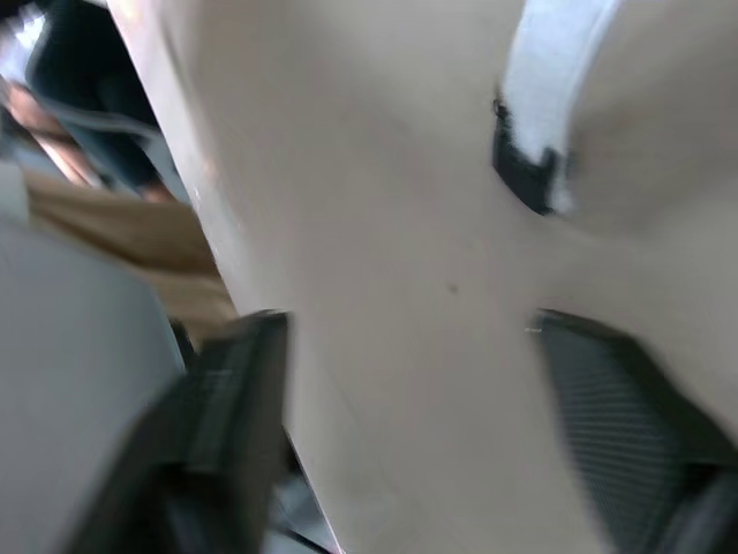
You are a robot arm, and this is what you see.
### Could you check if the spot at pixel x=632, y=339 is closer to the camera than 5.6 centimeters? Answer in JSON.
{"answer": false}

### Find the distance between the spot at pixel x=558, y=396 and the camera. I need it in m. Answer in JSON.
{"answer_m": 0.09}

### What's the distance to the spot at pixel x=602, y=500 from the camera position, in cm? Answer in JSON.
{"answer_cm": 7}

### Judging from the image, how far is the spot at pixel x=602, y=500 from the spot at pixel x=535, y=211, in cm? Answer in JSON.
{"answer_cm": 6}

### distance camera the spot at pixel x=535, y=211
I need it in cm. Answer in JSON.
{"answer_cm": 10}

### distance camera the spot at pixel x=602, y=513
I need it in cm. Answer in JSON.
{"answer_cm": 8}

